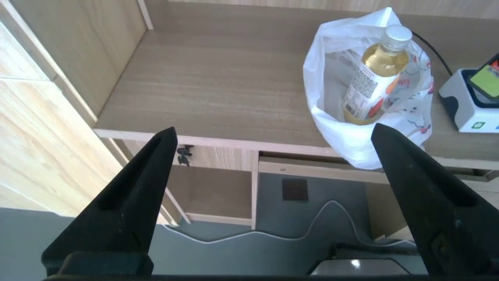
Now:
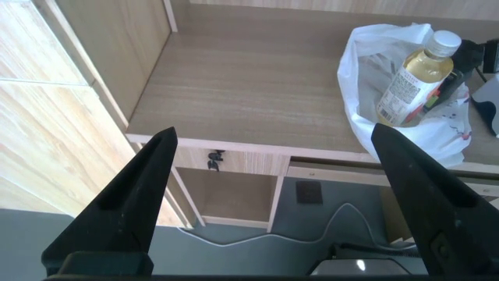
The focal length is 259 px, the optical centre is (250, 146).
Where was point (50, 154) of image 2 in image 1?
[24, 150]
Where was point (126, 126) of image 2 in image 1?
[95, 121]
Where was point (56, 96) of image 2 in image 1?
[20, 91]
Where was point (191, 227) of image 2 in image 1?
[176, 224]
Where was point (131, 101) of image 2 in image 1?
[100, 96]
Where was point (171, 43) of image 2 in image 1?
[146, 40]
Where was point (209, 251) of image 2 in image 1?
[193, 248]
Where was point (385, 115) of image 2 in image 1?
[350, 109]
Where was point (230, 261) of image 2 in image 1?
[214, 258]
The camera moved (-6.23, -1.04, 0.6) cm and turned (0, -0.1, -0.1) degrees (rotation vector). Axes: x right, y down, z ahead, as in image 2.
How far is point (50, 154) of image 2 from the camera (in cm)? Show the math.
In image 1: (24, 150)
Lens distortion: small
Corrected for the turn = (24, 150) rotated by (0, 0.1, 0.1) degrees = (25, 150)
Parallax in x = 25 - 50 = -25 px
Pixels from centre = 25 - 250 = -225 px
Depth = (focal length × move right - pixels from centre × move ahead) / parallax = (259 × (-6.23) - (-225) × 0.6) / (-25) = (-1613.57 - (-135)) / (-25) = -1478.57 / (-25) = 59.1 cm
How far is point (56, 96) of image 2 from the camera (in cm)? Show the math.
In image 1: (20, 91)
Lens distortion: small
Corrected for the turn = (20, 91) rotated by (0, 0.1, 0.1) degrees = (21, 91)
Parallax in x = 21 - 56 = -35 px
Pixels from centre = 21 - 250 = -229 px
Depth = (focal length × move right - pixels from centre × move ahead) / parallax = (259 × (-6.23) - (-229) × 0.6) / (-35) = (-1613.57 - (-137.4)) / (-35) = -1476.17 / (-35) = 42.2 cm
